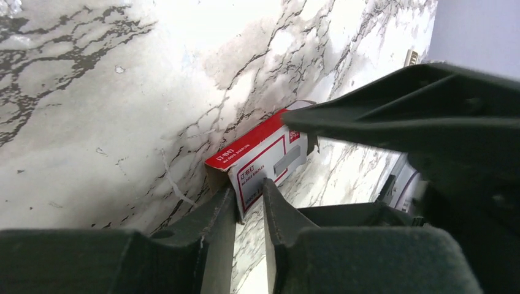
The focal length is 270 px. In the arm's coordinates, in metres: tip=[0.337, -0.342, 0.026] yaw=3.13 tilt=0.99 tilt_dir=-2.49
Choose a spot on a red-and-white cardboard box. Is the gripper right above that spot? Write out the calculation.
Red-and-white cardboard box: pixel (268, 152)
Spot straight below the gripper: (249, 183)
Offset right in the image ≈ 0.008 m
Offset up in the image ≈ 0.017 m
Image right, in the arm's axes = (cos(yaw), sin(yaw)) = (cos(3.13), sin(3.13)) = (-1.000, 0.012)
Image up, in the arm's axes = (-sin(yaw), cos(yaw)) = (-0.012, -1.000)
Move = offset right · image right + offset up · image up = 0.008 · (-1.000, 0.012) + 0.017 · (-0.012, -1.000) = (-0.008, -0.017) m
Target = tip + move = (0.337, -0.342) + (-0.008, -0.017) = (0.329, -0.359) m
Distance to move = √((-0.008)² + (-0.017)²) = 0.019 m
Lined up (within 0.02 m)? 0.019 < 0.02, so yes
